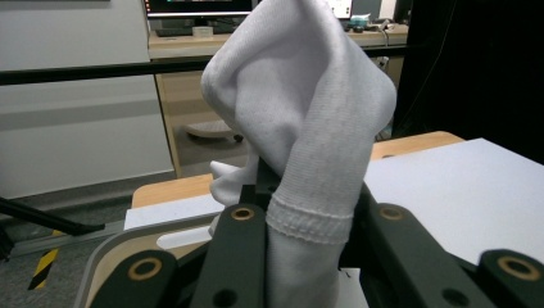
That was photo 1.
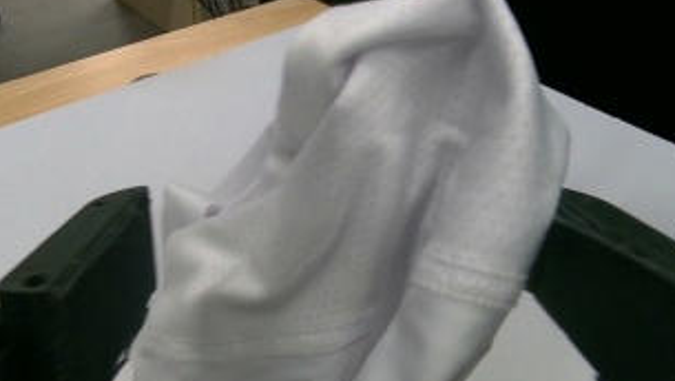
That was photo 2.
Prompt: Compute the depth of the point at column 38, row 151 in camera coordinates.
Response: About 30.0 centimeters.

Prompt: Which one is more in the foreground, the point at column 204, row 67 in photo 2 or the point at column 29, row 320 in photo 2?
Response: The point at column 29, row 320 in photo 2 is nearer.

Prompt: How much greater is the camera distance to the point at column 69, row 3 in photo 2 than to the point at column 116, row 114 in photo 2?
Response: 149.9 centimeters behind.

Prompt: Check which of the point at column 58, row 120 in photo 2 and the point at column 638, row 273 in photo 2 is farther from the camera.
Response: The point at column 58, row 120 in photo 2 is more distant.

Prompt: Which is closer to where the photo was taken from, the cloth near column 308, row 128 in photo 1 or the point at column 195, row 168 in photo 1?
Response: The nearer one is the cloth near column 308, row 128 in photo 1.

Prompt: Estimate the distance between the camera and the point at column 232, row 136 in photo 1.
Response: Looks like 211.1 centimeters.

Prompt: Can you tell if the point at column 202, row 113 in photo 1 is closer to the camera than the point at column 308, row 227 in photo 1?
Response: No.

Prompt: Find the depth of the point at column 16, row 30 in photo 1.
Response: About 106.3 centimeters.

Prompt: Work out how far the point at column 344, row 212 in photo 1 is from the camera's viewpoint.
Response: About 7.2 centimeters from the camera.

